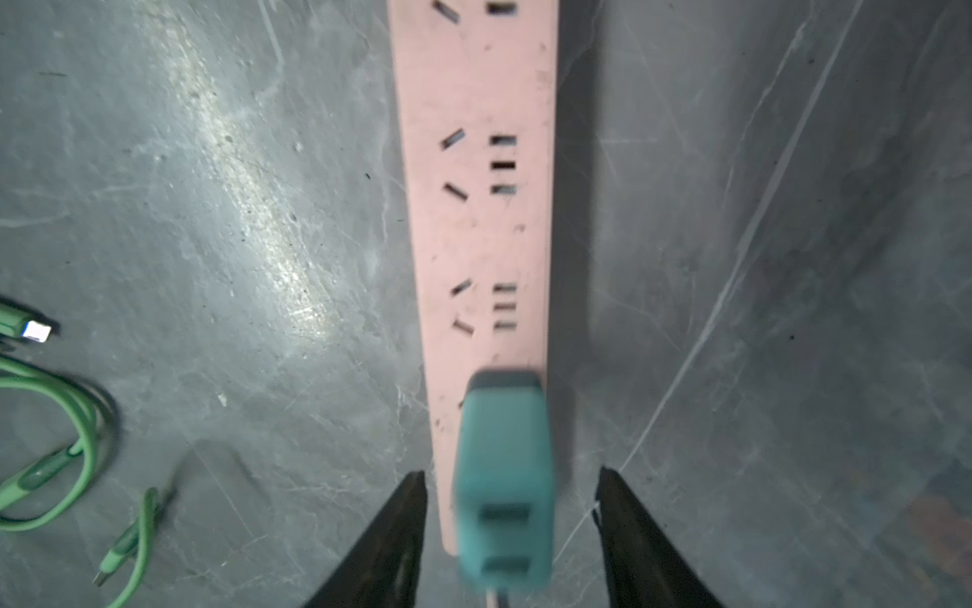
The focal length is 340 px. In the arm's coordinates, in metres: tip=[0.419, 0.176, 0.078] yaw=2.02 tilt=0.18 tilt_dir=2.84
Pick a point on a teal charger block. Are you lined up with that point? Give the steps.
Teal charger block: pixel (502, 475)
Going straight down, the gripper lands at: (503, 490)
Error right in the picture ~ 0.000 m
Error up in the picture ~ 0.004 m
Picture right, in the arm's axes = (cos(yaw), sin(yaw)) = (cos(2.02), sin(2.02)) = (-0.434, 0.901)
Picture up, in the arm's axes = (-sin(yaw), cos(yaw)) = (-0.901, -0.434)
Move = error right * picture right + error up * picture up = 0.000 * (-0.434, 0.901) + 0.004 * (-0.901, -0.434) = (-0.004, -0.002) m
Target = tip + move = (0.419, 0.176) + (-0.004, -0.002) = (0.415, 0.174) m
Length of the move = sqrt((-0.004)**2 + (-0.002)**2) = 0.004 m
Lined up (within 0.02 m)? 0.004 < 0.02, so yes
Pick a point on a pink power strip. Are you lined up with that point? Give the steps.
Pink power strip: pixel (474, 183)
Going straight down, the gripper lands at: (503, 490)
Error right in the picture ~ -0.005 m
Error up in the picture ~ 0.076 m
Picture right, in the arm's axes = (cos(yaw), sin(yaw)) = (cos(2.02), sin(2.02)) = (-0.434, 0.901)
Picture up, in the arm's axes = (-sin(yaw), cos(yaw)) = (-0.901, -0.434)
Move = error right * picture right + error up * picture up = -0.005 * (-0.434, 0.901) + 0.076 * (-0.901, -0.434) = (-0.066, -0.037) m
Target = tip + move = (0.419, 0.176) + (-0.066, -0.037) = (0.353, 0.139) m
Length of the move = sqrt((-0.066)**2 + (-0.037)**2) = 0.076 m
Lined up (within 0.02 m)? 0.076 >= 0.02, so no
